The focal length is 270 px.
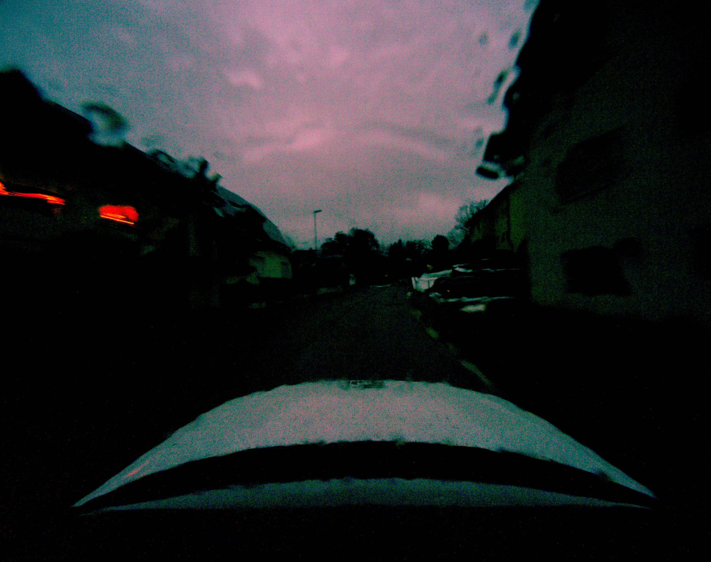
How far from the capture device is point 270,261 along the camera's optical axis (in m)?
21.8

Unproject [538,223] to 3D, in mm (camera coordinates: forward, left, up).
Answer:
(8751, -5851, 1822)

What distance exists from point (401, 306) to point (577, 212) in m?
8.58

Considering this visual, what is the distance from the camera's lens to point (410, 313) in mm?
11324

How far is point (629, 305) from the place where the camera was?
588 cm

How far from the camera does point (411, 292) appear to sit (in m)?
25.1

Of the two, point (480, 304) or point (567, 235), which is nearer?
point (567, 235)

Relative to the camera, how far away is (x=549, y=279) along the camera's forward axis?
8376 millimetres

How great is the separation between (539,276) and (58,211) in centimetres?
1496

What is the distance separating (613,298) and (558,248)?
7.02 feet

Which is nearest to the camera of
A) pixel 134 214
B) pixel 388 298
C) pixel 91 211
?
pixel 91 211

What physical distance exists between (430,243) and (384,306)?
40667 millimetres

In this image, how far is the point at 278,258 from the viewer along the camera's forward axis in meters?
23.2

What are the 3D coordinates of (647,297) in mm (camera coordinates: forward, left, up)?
(5500, -5926, -357)

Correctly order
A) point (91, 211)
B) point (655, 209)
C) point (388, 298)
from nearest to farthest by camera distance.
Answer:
1. point (655, 209)
2. point (91, 211)
3. point (388, 298)

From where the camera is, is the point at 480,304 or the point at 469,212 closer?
the point at 469,212

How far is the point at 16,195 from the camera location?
7063 mm

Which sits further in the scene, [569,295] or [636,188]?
[569,295]

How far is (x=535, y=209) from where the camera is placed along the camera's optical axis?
880cm

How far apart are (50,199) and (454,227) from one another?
1253cm

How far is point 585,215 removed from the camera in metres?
6.90

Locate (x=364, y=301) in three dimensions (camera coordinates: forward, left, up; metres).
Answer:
(17.63, -0.24, -1.44)

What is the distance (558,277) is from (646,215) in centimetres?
280
